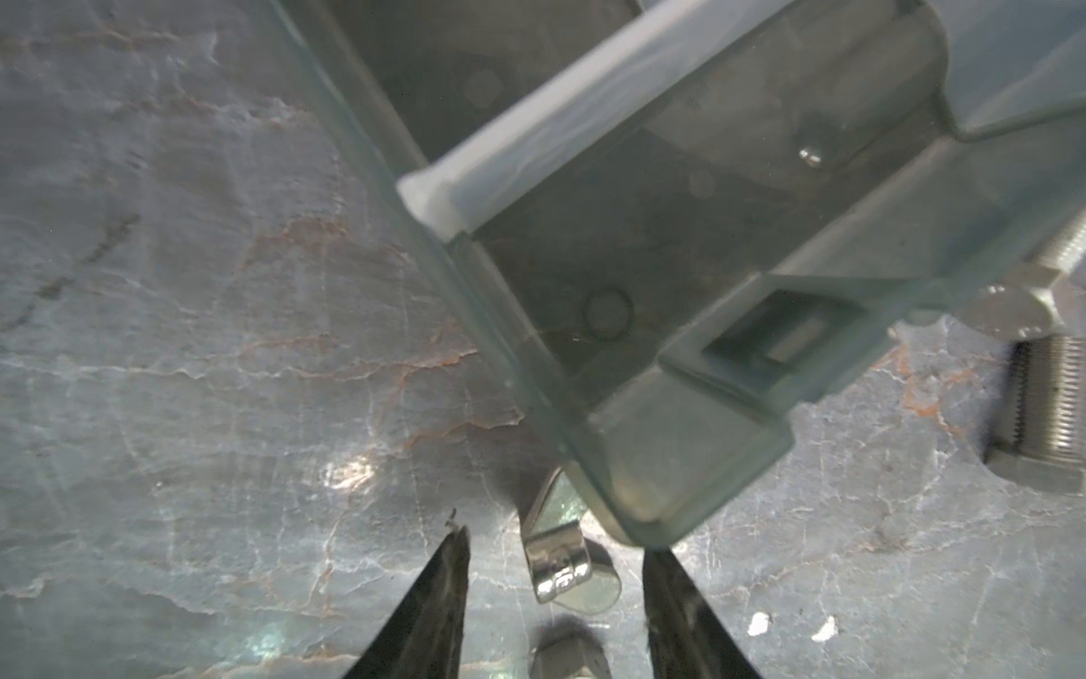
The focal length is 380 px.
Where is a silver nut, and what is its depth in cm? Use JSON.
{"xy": [570, 654], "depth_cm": 11.9}
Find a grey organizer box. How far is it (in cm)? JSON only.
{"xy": [680, 189], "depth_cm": 10.8}
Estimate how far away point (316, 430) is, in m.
0.102
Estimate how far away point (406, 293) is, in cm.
10.1
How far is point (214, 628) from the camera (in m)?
0.105
